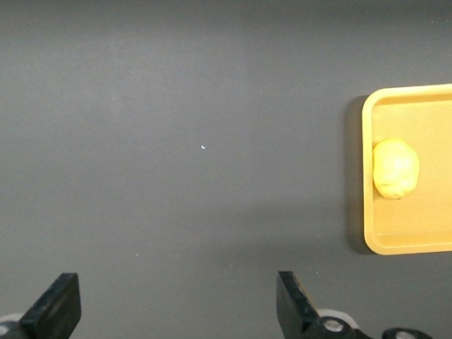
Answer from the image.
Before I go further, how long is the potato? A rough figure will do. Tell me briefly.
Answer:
Probably 90 millimeters.
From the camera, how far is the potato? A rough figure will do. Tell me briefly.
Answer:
499 millimeters or so.
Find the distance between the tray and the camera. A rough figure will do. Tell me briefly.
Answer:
Maybe 536 millimeters.
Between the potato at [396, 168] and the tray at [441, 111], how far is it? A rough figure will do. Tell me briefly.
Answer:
Around 137 millimeters, point to point.
